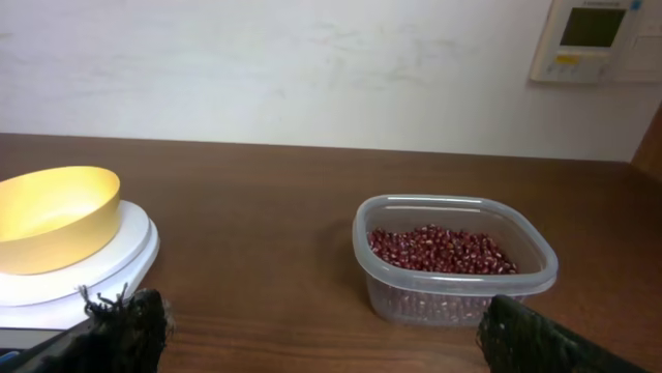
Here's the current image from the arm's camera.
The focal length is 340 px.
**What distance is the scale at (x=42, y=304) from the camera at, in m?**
Maybe 0.266 m.

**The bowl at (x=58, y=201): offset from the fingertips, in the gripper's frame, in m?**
Measured from the fingertips in the end effector's frame, the bowl at (x=58, y=201) lies 0.275 m left, 0.083 m down and 0.227 m forward.

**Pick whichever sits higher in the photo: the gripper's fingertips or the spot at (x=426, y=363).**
In the photo, the gripper's fingertips appear higher than the spot at (x=426, y=363).

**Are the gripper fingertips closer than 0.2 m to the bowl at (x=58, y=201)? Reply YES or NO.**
NO

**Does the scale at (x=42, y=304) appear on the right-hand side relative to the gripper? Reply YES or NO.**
NO

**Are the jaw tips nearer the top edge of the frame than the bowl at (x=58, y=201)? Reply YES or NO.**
NO.

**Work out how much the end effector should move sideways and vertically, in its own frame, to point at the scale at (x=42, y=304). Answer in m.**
It's 0.229 m left and 0.126 m down in the gripper's frame.

